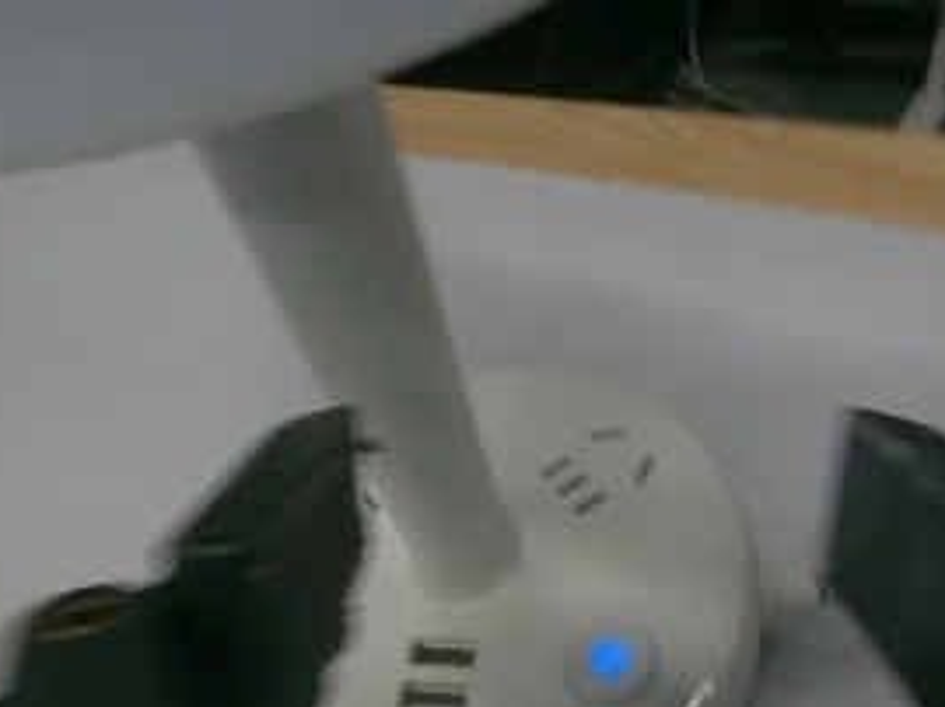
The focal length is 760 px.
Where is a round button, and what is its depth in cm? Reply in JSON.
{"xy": [610, 656], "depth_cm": 13.7}
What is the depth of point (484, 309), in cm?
26.3
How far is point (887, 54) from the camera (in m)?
1.403
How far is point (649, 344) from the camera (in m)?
0.236
